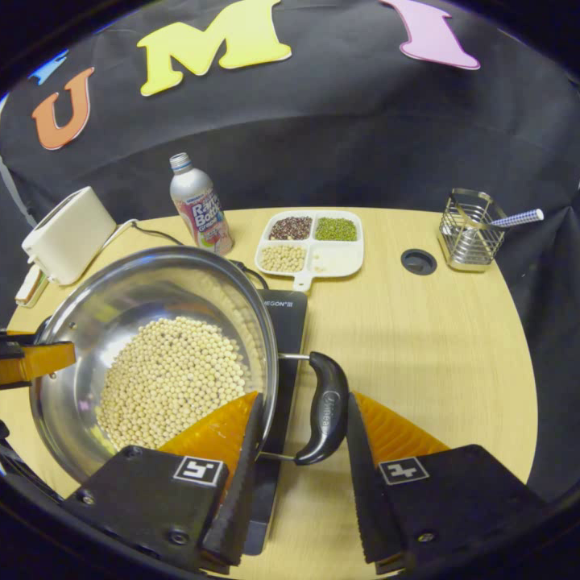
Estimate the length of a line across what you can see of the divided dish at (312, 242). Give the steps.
Physical size: about 15.9 cm
Opposite edges: (256, 250), (364, 250)
Size in the image = 364 - 256 = 108 px
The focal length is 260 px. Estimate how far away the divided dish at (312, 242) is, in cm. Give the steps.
Distance from the camera = focal length * physical size / size in the image = 260 * 15.9 / 108 = 38.3 cm
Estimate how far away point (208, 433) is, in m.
0.09
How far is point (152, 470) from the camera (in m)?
0.05
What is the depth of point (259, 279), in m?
0.34
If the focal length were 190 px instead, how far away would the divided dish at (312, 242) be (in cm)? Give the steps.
Distance from the camera = focal length * physical size / size in the image = 190 * 15.9 / 108 = 28.0 cm
